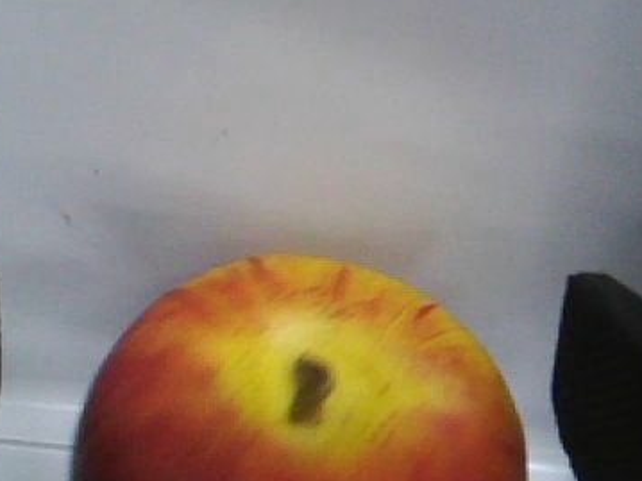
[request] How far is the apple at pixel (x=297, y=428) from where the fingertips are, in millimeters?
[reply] 15 mm, roughly.
